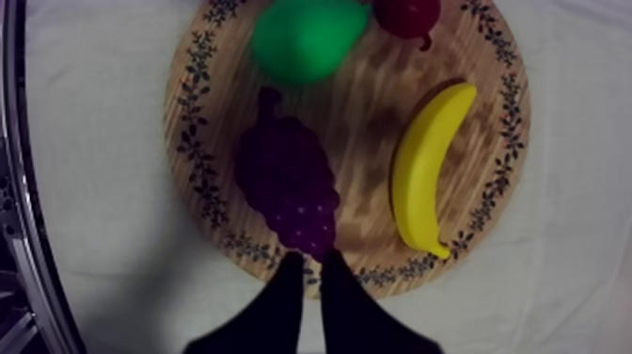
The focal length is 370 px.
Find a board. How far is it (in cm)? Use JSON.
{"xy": [358, 107], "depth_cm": 27.5}
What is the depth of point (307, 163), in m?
0.240
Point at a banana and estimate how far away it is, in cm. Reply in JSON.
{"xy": [429, 136], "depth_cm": 25.2}
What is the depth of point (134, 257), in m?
0.278
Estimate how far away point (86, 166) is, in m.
0.253
